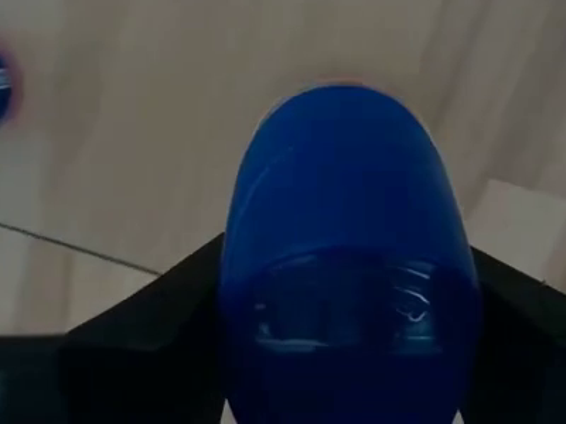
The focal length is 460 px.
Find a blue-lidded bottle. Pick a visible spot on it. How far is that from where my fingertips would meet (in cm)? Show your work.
Where the fingertips would meet: at (339, 254), depth ≈ 11.0 cm
Blue-lidded bottle: at (348, 291), depth ≈ 6.6 cm
Forward = object depth - fingertip depth = 6.6 - 11.0 = -4.4 cm
Right of the fingertips ≈ -0.3 cm
Down from the fingertips ≈ -0.2 cm
Total distance = √(forward² + right² + down²) = √((-4.4)² + (-0.3)² + (-0.2)²) = 4.4 cm
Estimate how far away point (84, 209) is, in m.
0.181
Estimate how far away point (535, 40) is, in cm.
18.7
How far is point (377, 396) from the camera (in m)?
0.071
